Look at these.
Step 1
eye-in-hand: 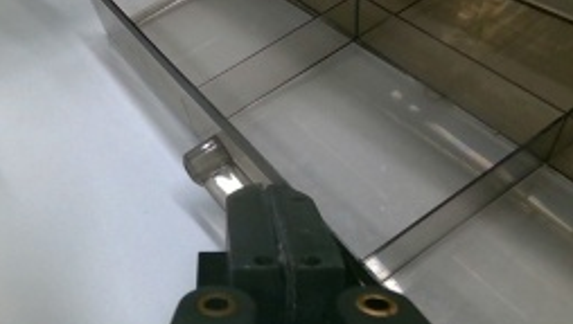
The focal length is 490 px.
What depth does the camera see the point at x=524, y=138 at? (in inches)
5.6 inches

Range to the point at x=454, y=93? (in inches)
6.1 inches

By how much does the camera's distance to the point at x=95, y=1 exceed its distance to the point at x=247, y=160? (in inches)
2.7 inches

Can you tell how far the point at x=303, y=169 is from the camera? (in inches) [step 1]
5.7 inches

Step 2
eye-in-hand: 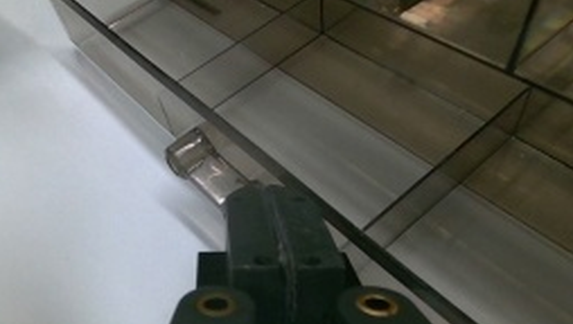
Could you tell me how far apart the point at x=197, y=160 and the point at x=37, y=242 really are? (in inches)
2.3 inches

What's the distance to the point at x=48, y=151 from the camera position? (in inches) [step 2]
6.3 inches

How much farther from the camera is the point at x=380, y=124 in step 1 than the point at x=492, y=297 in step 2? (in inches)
1.5 inches

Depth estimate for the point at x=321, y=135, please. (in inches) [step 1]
6.0 inches

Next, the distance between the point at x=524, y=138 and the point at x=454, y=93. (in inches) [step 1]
0.9 inches

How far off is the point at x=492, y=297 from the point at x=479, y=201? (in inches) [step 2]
1.1 inches

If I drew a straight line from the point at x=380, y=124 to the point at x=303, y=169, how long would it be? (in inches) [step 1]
1.1 inches

